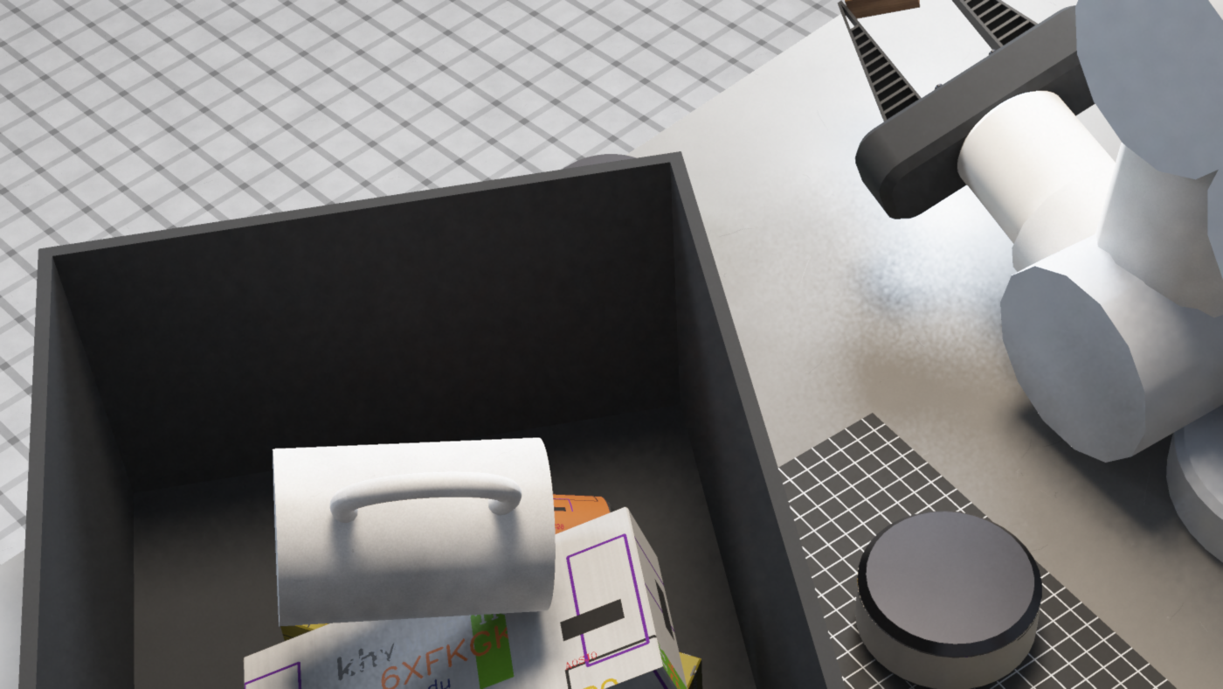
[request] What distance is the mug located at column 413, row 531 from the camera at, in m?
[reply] 0.807 metres
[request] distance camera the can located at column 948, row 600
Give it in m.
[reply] 0.920 metres
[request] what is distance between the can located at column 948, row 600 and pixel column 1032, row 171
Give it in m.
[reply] 0.236 metres
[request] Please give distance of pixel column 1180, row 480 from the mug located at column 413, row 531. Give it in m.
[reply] 0.395 metres
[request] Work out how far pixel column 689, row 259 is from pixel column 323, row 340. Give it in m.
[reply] 0.189 metres
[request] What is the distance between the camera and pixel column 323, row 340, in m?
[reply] 0.981 metres
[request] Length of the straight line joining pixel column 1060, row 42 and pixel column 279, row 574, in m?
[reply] 0.514 metres
